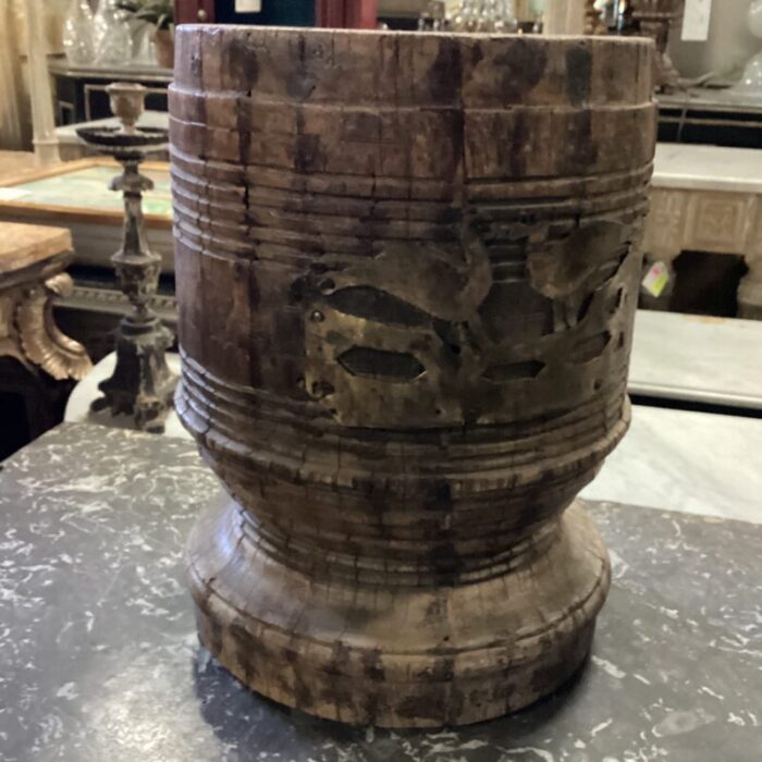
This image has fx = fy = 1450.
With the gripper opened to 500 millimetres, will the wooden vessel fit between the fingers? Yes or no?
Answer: yes
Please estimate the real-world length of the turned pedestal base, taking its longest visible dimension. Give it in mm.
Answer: 248 millimetres or so.
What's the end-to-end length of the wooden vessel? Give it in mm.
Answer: I make the wooden vessel about 406 millimetres.
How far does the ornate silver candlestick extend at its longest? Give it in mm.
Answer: Roughly 366 millimetres at its longest.
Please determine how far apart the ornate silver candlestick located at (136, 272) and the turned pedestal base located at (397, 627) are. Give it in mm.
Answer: I'd say 698 millimetres.
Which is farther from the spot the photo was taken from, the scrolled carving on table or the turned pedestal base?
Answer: The scrolled carving on table lies farther out.
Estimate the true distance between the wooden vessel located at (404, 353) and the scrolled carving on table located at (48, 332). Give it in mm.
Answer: Looks like 1055 millimetres.
